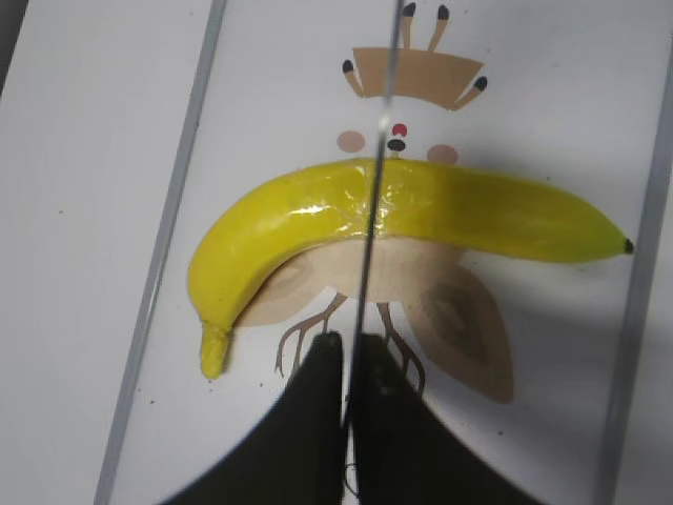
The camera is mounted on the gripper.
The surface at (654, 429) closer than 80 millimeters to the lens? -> no
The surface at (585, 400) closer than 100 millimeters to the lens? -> no
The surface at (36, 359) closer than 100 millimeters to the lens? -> no
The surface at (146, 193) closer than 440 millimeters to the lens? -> yes
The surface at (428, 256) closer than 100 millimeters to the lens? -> no
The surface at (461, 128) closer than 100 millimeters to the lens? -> no
